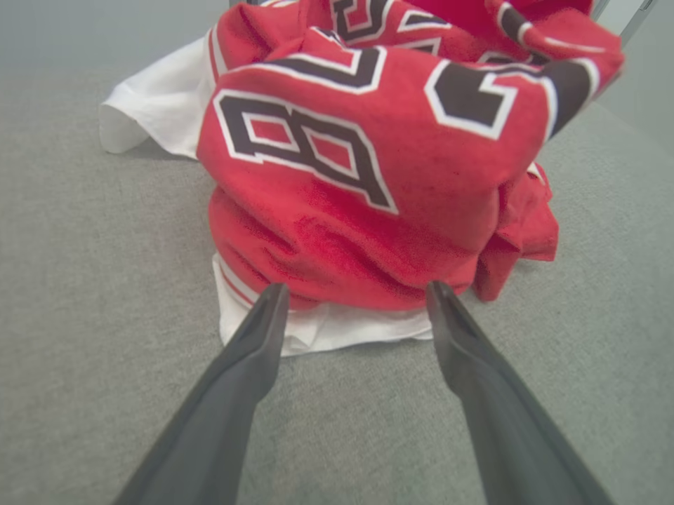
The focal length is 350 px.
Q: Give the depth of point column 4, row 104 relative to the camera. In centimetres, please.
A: Roughly 22.0 cm
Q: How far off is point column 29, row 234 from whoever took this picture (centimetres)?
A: Roughly 16.4 cm
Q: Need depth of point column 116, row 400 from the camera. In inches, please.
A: Roughly 5.1 in
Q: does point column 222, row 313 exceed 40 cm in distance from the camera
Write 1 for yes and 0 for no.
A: 0
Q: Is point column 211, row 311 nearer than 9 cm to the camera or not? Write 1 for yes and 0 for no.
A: 0
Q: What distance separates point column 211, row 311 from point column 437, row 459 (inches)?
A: Roughly 4.4 in
